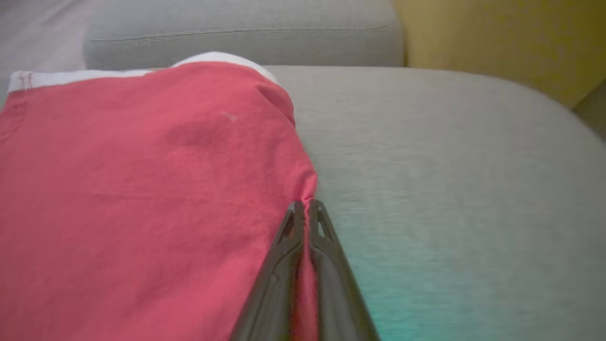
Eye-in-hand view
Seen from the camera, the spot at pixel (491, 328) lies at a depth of 4.2 in.
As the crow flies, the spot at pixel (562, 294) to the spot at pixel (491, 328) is 2.1 in.
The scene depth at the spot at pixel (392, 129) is 7.3 in.
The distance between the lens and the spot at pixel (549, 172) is 6.7 in.
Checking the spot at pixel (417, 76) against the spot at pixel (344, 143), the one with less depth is the spot at pixel (344, 143).
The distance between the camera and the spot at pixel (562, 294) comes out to 4.7 in.
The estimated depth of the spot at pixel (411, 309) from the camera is 4.4 in.
